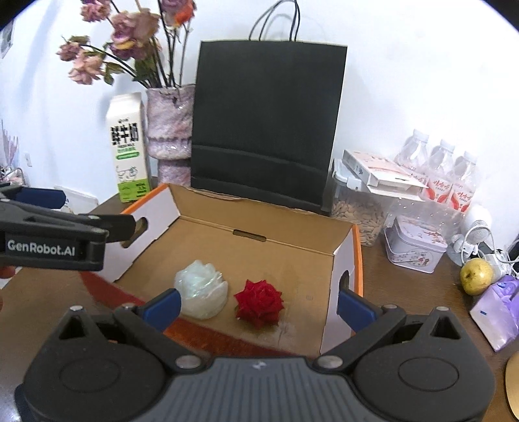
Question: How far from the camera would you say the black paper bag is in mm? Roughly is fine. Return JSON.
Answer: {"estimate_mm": 354}

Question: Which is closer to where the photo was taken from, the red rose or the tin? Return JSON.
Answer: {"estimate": "red rose"}

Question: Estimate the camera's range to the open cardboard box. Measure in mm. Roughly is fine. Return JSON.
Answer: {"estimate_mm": 390}

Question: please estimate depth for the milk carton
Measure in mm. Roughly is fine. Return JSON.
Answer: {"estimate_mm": 412}

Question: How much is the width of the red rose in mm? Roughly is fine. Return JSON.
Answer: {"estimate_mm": 54}

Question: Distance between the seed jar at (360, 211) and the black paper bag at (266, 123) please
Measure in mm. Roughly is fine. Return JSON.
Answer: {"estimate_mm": 212}

